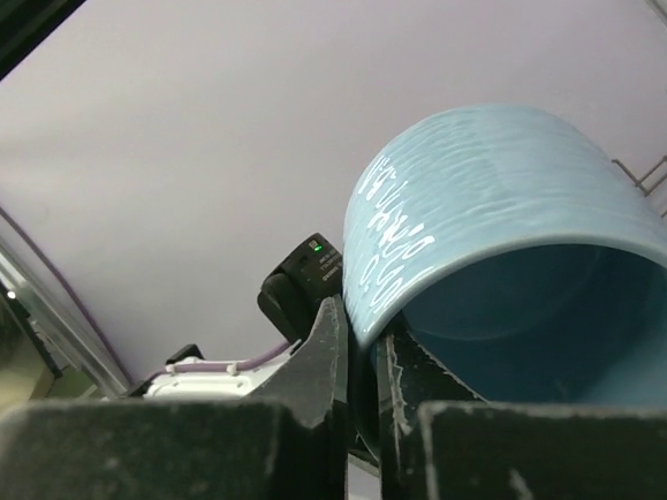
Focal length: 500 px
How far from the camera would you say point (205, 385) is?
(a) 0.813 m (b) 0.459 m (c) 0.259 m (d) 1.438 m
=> (b)
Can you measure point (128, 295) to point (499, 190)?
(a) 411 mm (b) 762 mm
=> (b)
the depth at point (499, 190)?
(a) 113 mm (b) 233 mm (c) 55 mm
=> (a)
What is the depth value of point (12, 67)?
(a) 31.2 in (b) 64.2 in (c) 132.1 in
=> (a)
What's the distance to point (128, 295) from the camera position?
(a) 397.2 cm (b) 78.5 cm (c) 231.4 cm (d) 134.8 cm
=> (b)
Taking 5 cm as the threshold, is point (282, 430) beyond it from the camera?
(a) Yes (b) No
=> (b)
